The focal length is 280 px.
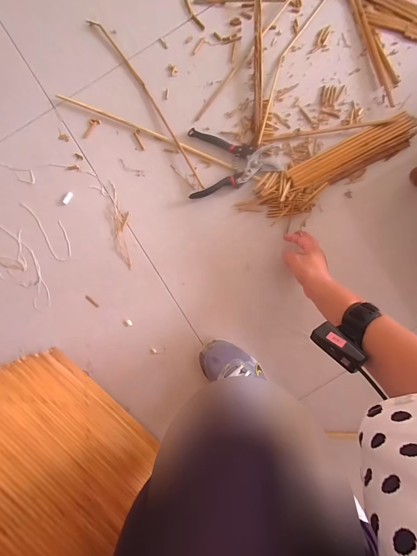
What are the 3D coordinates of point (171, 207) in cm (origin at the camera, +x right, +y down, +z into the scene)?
(-7.8, -14.8, 57.7)

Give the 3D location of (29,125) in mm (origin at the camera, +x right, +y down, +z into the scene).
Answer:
(-374, -320, 576)

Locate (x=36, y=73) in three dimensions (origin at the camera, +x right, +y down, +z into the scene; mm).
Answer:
(-362, -430, 579)

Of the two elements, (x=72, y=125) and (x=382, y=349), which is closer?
(x=382, y=349)

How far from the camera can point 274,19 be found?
56.4 cm

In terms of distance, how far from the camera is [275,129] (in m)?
0.570

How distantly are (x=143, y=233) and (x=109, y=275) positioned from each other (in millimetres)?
113

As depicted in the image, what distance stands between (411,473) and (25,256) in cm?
68.9

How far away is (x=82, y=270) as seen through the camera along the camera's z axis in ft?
1.930

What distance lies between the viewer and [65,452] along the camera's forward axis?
1.341ft

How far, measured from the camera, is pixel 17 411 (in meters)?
0.400

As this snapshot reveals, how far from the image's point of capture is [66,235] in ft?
1.918

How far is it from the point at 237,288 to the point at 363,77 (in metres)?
0.506

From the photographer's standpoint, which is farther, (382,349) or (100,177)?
(100,177)

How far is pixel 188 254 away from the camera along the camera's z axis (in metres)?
0.582

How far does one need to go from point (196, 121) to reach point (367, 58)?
14.60 inches

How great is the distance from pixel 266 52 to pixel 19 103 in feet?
1.732

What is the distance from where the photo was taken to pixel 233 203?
574mm

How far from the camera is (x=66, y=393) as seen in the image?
493 mm

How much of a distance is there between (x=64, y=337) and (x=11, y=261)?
7.72 inches

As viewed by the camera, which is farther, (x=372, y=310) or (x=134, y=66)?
(x=134, y=66)
